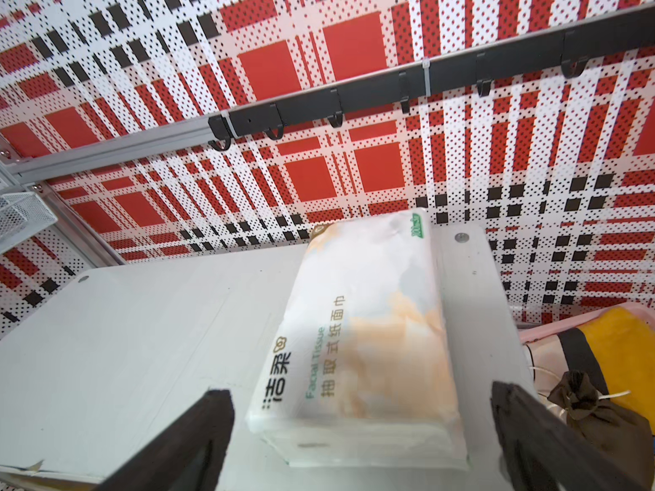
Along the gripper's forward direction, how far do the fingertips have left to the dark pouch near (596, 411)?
approximately 6.1 in
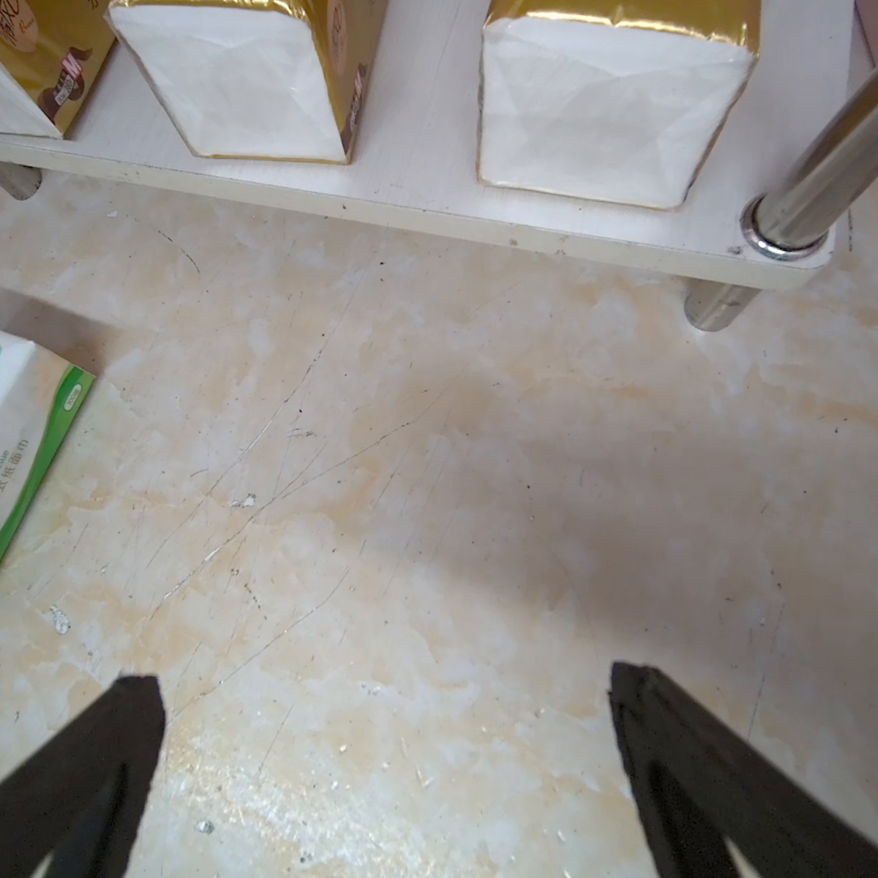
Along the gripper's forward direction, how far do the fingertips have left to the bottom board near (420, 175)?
approximately 7.8 in
